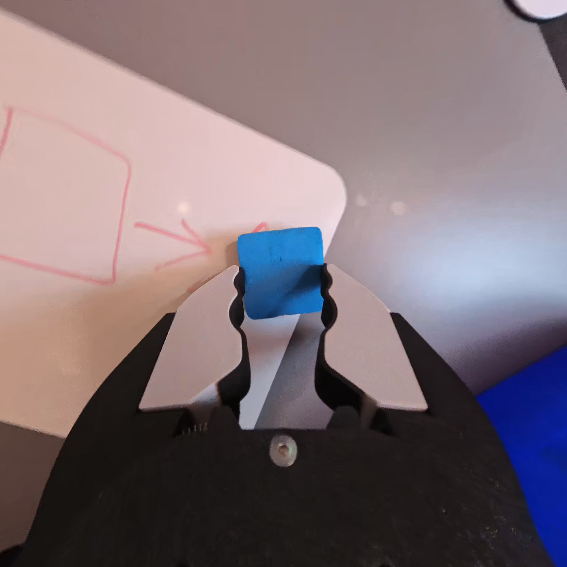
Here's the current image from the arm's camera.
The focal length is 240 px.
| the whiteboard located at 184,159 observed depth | 14.6 cm |
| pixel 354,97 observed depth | 15.0 cm |
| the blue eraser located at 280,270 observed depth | 13.6 cm |
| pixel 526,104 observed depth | 15.9 cm |
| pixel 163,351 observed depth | 7.7 cm |
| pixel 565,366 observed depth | 16.8 cm |
